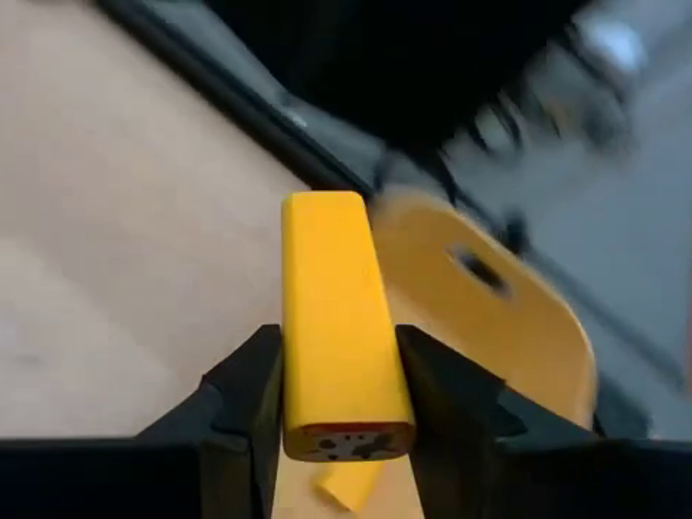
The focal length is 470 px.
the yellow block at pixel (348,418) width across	0.9 inches.
